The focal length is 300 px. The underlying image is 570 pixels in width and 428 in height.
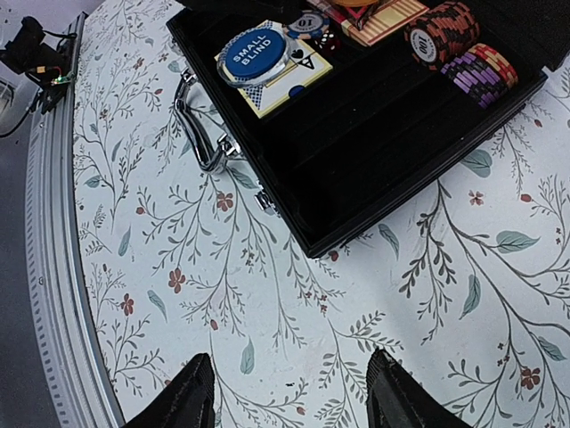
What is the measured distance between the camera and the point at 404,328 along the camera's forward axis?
0.166 meters

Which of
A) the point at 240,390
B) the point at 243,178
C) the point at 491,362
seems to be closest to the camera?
the point at 491,362

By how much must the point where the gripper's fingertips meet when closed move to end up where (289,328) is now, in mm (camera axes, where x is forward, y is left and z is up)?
(95, 0, -24)

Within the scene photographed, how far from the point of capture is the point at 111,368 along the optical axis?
22.8cm

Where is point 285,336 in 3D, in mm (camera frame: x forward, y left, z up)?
(188, 1, -81)

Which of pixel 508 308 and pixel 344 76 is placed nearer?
pixel 508 308

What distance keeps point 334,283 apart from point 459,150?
110 millimetres

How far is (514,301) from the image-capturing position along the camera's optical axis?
0.146 metres

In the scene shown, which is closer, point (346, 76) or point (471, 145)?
point (471, 145)

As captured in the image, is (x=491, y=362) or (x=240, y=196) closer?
(x=491, y=362)

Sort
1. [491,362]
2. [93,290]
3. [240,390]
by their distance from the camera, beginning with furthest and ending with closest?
[93,290]
[240,390]
[491,362]

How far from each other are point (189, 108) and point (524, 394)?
0.351 metres

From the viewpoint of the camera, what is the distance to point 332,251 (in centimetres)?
19.2

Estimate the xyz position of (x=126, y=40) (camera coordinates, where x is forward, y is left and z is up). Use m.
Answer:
(0.354, 0.234, 0.251)

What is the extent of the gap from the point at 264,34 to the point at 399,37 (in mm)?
103

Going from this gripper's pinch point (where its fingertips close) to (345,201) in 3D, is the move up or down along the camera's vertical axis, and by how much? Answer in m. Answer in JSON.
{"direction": "up", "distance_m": 0.059}

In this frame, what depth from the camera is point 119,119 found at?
0.302m

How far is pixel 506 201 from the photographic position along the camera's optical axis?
161mm

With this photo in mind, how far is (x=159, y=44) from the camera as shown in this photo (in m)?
0.317

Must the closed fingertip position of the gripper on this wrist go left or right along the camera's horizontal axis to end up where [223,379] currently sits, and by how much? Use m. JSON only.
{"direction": "left", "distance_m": 0.047}

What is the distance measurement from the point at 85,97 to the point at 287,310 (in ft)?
1.320

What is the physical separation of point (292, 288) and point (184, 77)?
202mm

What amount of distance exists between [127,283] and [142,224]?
5.6cm

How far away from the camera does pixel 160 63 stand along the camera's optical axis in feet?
0.996

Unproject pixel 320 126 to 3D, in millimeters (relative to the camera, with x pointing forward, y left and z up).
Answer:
(207, -24, 60)

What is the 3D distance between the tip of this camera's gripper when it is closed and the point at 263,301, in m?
0.107

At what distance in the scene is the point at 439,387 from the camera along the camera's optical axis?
5.85 inches
